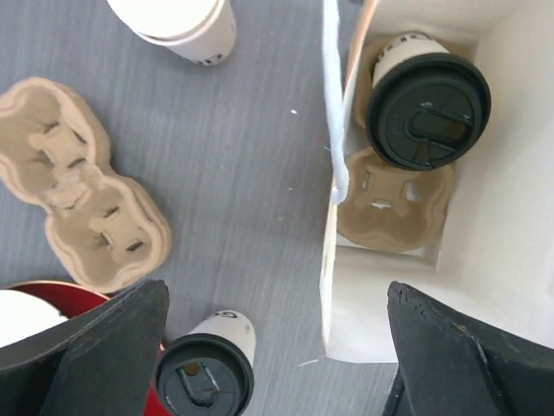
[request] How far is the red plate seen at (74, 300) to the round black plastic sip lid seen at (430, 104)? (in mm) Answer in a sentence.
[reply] The distance of the red plate seen at (74, 300) from the round black plastic sip lid seen at (430, 104) is about 416 millimeters.
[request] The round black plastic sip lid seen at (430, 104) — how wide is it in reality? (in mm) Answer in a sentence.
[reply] The real-world width of the round black plastic sip lid seen at (430, 104) is close to 83 millimeters.
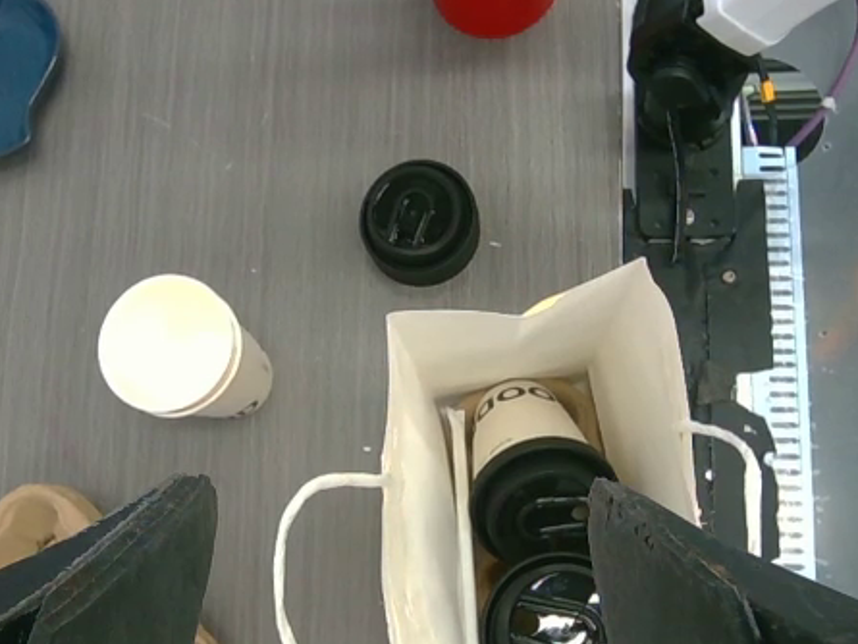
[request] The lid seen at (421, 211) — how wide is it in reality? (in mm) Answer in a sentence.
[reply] The real-world width of the lid seen at (421, 211) is close to 85 millimeters.
